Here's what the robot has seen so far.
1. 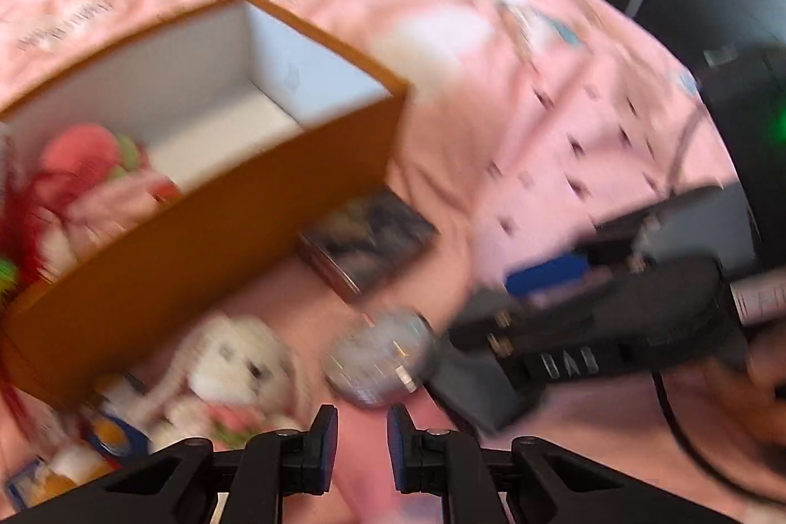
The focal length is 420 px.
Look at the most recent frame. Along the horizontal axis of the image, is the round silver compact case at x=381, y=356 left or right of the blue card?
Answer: Right.
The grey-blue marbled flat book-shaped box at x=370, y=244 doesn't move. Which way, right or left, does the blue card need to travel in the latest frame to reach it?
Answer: Right.
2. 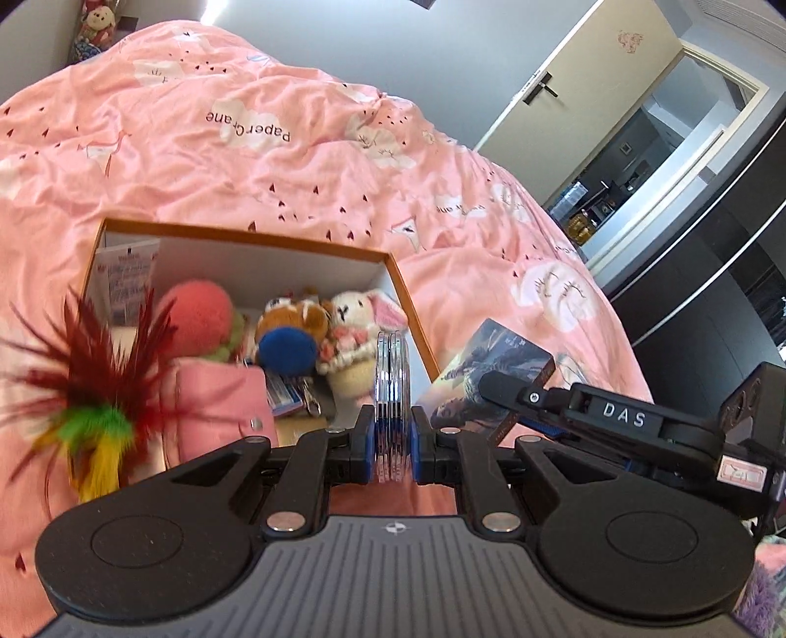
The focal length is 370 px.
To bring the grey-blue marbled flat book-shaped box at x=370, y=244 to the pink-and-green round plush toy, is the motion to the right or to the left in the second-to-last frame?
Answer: Left.
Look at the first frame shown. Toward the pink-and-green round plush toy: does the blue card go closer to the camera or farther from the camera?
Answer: Farther.
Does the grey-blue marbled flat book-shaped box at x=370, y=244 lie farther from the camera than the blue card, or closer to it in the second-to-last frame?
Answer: Farther.
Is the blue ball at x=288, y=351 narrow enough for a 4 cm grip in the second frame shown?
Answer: No.
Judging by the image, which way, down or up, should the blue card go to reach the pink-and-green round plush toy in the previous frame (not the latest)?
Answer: Up.
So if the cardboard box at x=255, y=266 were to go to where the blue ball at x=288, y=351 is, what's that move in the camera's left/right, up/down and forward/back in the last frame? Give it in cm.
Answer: 4.8 cm to the right, then 7.9 cm down, then 4.3 cm back.
